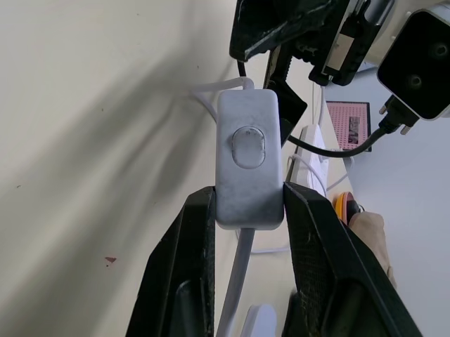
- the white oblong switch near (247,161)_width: 1.1 centimetres.
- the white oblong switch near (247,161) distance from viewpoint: 9.6 centimetres.
